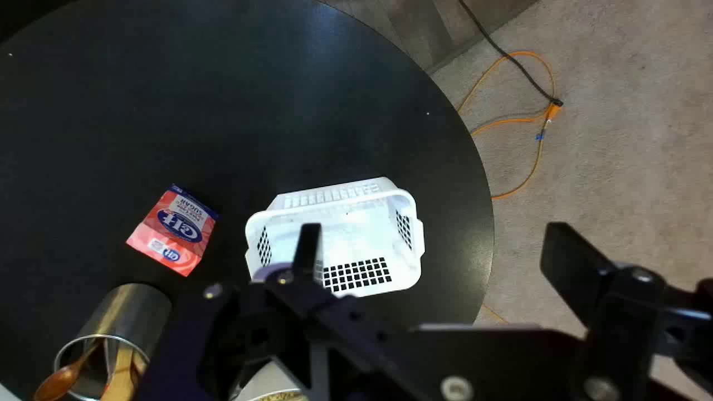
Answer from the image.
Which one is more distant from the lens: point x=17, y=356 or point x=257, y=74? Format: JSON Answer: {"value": "point x=17, y=356"}
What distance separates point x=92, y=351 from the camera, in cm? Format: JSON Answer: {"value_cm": 69.6}
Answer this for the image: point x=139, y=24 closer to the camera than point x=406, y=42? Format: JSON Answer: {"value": true}
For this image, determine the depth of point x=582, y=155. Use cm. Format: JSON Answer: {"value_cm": 162.3}
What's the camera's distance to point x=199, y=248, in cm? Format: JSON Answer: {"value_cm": 62.8}
